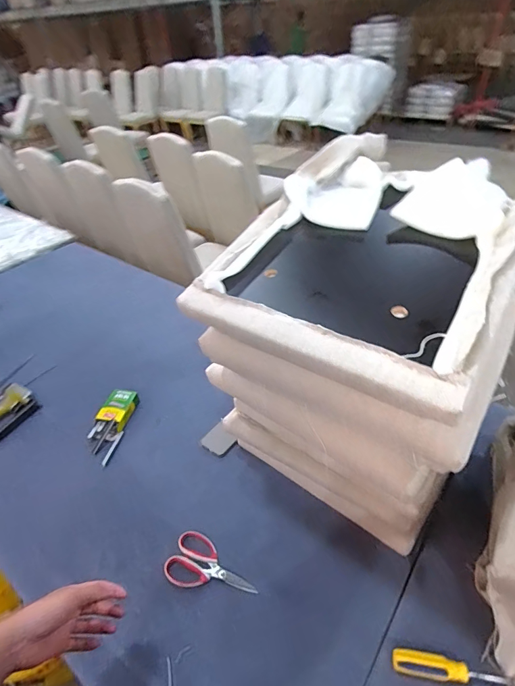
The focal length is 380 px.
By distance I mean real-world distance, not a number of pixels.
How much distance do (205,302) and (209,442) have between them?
1.670ft

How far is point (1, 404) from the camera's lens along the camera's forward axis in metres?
1.13

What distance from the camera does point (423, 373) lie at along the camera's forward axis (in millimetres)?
461

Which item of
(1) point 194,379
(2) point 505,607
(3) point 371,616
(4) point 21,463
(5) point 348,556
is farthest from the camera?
(1) point 194,379

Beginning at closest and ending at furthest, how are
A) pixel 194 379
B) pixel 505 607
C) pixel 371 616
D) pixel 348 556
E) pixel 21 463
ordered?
1. pixel 505 607
2. pixel 371 616
3. pixel 348 556
4. pixel 21 463
5. pixel 194 379

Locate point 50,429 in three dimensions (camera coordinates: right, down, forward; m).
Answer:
(-0.599, 0.249, 1.096)

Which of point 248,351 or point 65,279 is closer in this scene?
point 248,351

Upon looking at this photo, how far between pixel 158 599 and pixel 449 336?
72.6 centimetres

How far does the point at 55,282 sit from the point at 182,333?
0.89 m

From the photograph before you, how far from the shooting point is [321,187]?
0.76 m

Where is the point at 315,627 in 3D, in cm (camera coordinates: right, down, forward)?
(10.5, 51.9, 69.1)

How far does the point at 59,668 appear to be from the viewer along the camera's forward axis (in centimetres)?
110.9

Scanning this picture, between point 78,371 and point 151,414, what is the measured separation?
1.227 ft

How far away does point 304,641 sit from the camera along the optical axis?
679 millimetres

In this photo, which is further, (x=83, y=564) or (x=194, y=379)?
(x=194, y=379)

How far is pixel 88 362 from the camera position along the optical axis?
4.352 feet

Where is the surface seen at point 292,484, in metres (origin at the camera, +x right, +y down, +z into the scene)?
(0.084, 0.335, 0.897)

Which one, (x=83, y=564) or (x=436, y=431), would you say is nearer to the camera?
(x=436, y=431)

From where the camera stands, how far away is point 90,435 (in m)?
1.05

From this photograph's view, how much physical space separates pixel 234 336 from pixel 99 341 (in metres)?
1.01

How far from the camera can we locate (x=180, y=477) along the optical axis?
0.97 metres

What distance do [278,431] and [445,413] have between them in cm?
47.5

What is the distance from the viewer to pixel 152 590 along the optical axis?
2.502ft
